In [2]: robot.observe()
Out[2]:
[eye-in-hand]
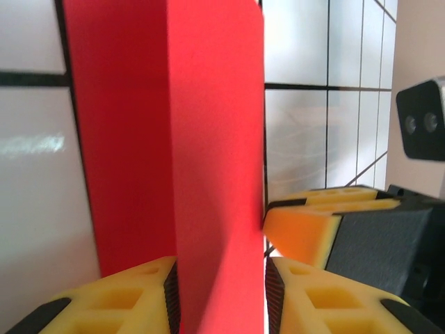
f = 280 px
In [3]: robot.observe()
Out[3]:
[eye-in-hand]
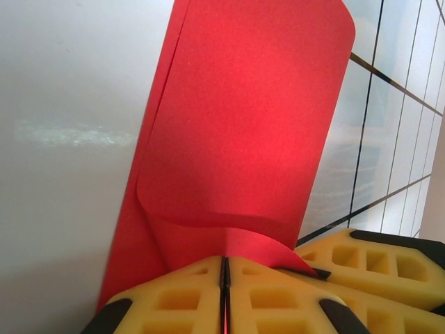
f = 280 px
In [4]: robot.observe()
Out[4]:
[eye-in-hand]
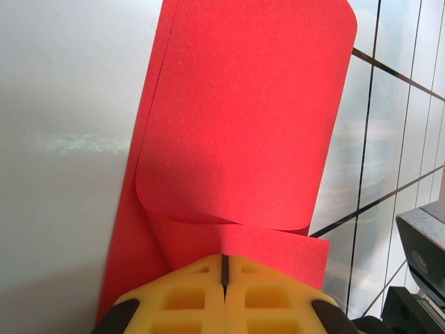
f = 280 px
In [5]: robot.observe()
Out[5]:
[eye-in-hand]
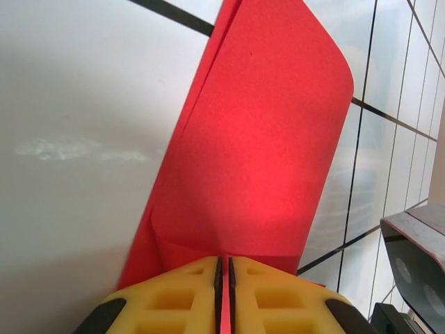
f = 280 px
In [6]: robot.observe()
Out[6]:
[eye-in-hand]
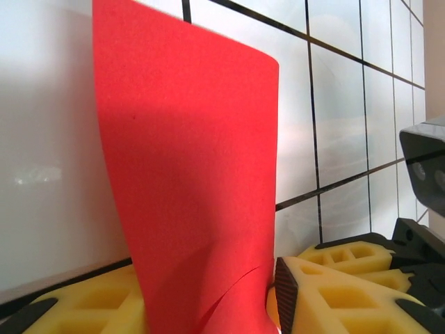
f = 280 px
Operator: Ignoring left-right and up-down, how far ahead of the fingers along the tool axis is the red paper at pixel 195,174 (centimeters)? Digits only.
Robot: 1.5
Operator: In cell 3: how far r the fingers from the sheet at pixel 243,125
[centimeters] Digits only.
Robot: 4.9
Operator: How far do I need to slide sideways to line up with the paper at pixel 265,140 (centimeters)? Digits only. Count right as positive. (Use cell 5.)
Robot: +1.6
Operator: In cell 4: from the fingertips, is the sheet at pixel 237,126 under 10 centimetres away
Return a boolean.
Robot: True
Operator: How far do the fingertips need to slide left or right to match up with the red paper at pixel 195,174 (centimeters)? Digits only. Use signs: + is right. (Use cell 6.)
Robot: -1.0
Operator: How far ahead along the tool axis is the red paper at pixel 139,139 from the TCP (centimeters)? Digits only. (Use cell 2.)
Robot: 0.8
